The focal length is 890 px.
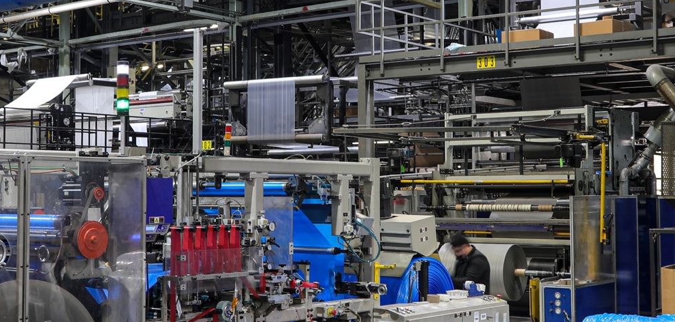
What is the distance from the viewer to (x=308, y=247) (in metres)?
7.17

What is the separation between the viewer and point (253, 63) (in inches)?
678

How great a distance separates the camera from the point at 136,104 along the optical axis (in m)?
12.9

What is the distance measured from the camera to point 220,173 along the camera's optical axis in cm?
589

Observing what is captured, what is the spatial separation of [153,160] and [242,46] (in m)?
11.9

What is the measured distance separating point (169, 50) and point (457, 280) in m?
13.1

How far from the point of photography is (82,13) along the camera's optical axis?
20464 millimetres

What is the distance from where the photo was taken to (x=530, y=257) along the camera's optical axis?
1245cm

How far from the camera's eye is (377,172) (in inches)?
277

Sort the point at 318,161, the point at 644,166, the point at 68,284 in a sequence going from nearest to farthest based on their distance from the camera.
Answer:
1. the point at 68,284
2. the point at 318,161
3. the point at 644,166

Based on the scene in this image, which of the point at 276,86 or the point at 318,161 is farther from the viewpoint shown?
the point at 276,86

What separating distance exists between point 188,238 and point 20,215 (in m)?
0.94

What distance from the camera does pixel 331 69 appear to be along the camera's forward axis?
1693cm

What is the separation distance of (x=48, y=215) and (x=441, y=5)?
28.1ft

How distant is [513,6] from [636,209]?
14.8 feet

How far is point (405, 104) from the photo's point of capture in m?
16.9

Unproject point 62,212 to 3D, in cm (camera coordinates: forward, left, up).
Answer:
(494, 144, -28)

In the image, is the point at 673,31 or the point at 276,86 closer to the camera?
the point at 673,31

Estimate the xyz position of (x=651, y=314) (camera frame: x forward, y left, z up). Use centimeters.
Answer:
(1126, -414, -202)

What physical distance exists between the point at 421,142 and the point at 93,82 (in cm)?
459

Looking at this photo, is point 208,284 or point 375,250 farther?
point 375,250

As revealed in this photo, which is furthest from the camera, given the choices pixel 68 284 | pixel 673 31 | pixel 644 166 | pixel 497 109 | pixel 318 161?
pixel 497 109

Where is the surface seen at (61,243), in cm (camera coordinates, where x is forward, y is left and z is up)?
(492, 144, -44)
